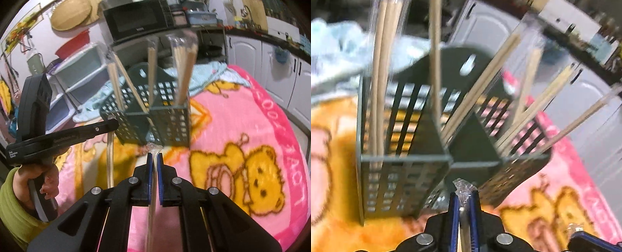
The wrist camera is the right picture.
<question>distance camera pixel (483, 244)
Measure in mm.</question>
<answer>approx. 71 mm</answer>
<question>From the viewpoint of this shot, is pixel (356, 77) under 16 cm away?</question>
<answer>no</answer>
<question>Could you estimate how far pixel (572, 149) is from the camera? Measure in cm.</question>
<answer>approx. 48.8 cm</answer>
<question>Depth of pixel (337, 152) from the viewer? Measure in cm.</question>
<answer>approx. 21.9 cm</answer>
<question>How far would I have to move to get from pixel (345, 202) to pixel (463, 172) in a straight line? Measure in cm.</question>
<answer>approx. 13.6 cm</answer>
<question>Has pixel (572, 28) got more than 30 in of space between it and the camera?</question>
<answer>yes</answer>
